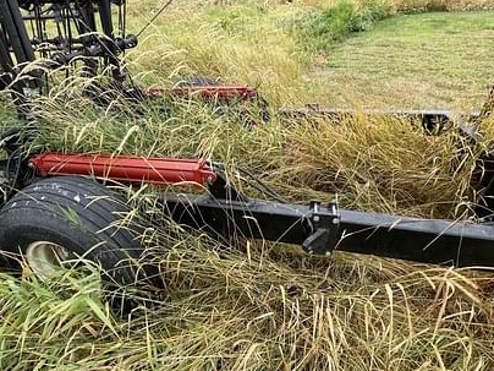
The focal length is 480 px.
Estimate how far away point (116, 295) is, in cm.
175.1
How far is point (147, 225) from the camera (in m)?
1.835
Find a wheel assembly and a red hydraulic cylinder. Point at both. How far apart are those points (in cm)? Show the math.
Wheel assembly: at (78, 234), depth: about 174.1 cm
Red hydraulic cylinder: at (125, 168), depth: about 185.6 cm
Difference across the image: about 28.5 cm
Depth difference = 185.6 - 174.1 = 11.5 cm
Distance = sqrt(difference across the image^2 + depth difference^2) = sqrt(28.5^2 + 11.5^2) = 30.7 cm
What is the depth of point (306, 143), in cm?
238.4
